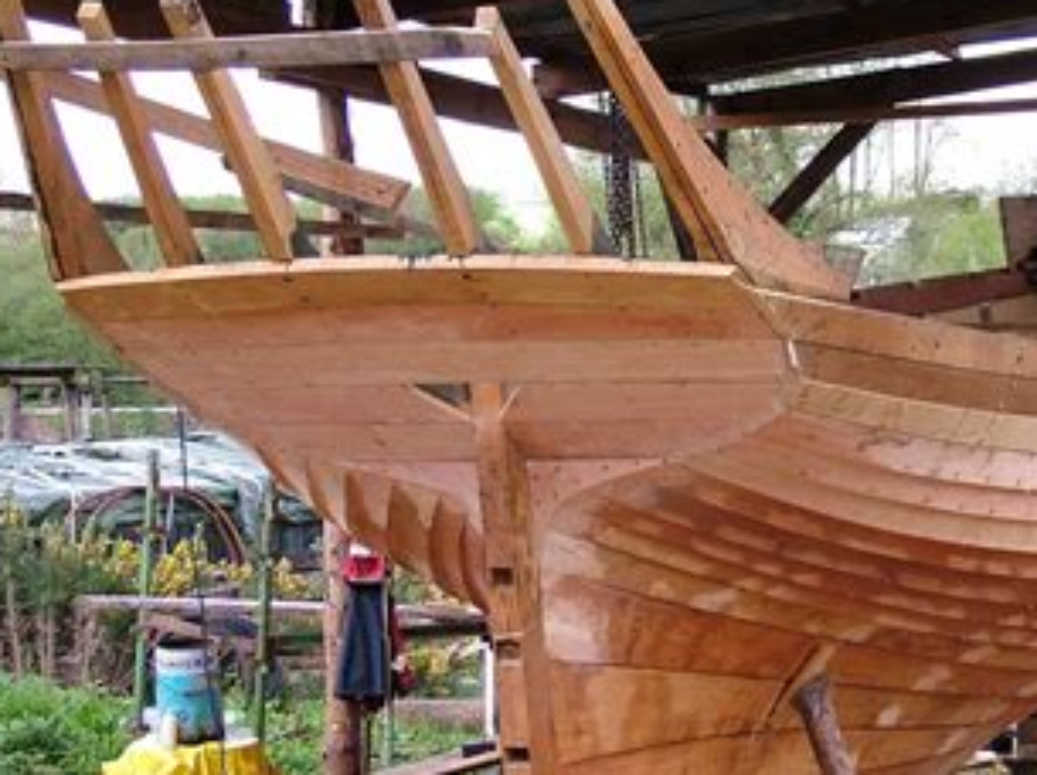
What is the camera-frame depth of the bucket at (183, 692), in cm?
494.9
